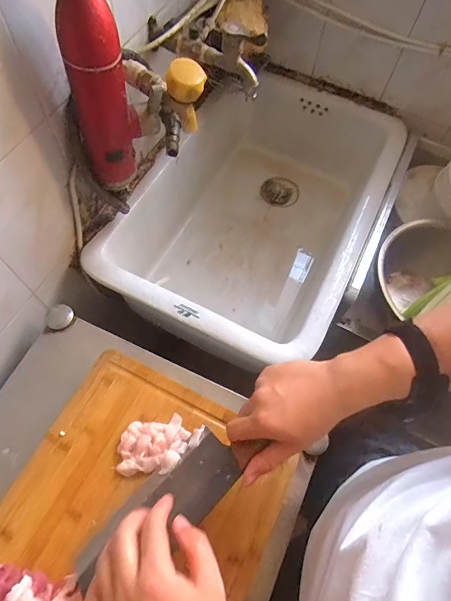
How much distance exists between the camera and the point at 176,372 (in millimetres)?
545

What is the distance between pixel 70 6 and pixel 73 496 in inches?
20.07

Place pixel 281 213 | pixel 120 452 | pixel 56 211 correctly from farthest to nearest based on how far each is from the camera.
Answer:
pixel 281 213 > pixel 56 211 > pixel 120 452

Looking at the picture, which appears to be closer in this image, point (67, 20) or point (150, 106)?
point (67, 20)

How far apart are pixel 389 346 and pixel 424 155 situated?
23.74 inches

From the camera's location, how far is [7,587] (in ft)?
1.302

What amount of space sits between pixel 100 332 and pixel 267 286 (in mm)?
376

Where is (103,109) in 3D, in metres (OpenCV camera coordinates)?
(-0.138, -0.216, 0.435)

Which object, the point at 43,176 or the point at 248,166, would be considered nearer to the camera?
the point at 43,176

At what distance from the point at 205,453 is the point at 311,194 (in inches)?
27.55

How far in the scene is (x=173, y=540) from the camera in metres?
0.304

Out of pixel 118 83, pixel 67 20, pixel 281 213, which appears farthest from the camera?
pixel 281 213

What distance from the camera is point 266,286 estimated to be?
2.665ft

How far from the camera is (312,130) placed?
2.768ft

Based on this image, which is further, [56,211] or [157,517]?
[56,211]

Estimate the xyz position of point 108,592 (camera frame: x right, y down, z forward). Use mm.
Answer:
(-85, 214, 281)

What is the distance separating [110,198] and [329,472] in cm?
51.3

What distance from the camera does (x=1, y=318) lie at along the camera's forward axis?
53.9 centimetres

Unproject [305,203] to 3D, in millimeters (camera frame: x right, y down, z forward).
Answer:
(189, -228, 906)

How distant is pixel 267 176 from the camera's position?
3.046 ft

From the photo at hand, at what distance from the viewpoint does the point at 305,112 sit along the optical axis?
0.822m

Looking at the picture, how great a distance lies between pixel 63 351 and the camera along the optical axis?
550 mm
